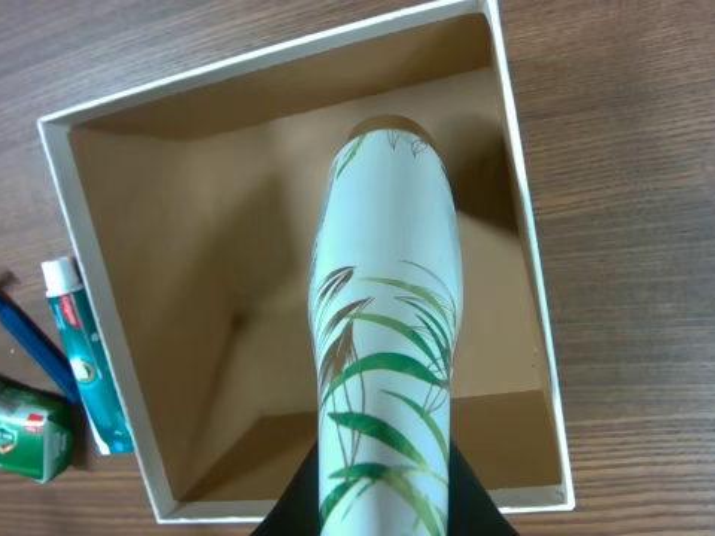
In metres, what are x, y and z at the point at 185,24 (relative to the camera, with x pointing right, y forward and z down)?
(-0.101, 0.292, -0.144)

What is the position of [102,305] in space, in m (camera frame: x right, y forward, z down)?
(-0.111, 0.219, 0.017)

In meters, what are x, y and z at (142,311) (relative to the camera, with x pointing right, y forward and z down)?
(-0.101, 0.237, 0.021)

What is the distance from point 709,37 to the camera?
0.215 m

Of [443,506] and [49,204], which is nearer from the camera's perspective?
[443,506]

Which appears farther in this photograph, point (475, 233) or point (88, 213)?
point (475, 233)

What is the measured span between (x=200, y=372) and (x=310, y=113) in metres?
0.157

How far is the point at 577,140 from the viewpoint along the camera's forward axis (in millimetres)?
240

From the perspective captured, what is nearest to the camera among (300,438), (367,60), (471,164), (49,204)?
(367,60)

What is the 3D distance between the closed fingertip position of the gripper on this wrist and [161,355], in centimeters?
18.0

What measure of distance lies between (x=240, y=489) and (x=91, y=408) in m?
0.168

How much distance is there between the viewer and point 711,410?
0.799ft

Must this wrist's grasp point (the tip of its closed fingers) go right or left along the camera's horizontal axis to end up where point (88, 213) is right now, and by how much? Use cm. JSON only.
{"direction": "left", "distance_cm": 12.4}

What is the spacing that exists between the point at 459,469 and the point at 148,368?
0.654 feet

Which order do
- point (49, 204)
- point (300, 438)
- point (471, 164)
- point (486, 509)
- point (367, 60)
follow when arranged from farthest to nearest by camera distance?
point (49, 204) > point (300, 438) > point (471, 164) > point (367, 60) > point (486, 509)

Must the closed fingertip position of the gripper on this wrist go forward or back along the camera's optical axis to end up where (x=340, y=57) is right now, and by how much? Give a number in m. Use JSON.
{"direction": "forward", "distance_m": 0.093}

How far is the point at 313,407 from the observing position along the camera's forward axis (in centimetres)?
31.3

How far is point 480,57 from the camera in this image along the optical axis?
0.734 ft

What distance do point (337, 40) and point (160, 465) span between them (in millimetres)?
200

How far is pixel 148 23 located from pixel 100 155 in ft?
0.388

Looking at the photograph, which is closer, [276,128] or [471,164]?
[471,164]

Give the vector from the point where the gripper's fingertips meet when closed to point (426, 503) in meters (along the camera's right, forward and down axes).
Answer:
(0.001, -0.034, -0.004)

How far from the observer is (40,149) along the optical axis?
339mm

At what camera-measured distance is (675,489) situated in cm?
25.6

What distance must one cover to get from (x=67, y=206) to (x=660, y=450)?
32.1 centimetres

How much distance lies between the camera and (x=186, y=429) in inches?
9.92

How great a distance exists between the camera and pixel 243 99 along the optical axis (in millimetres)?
224
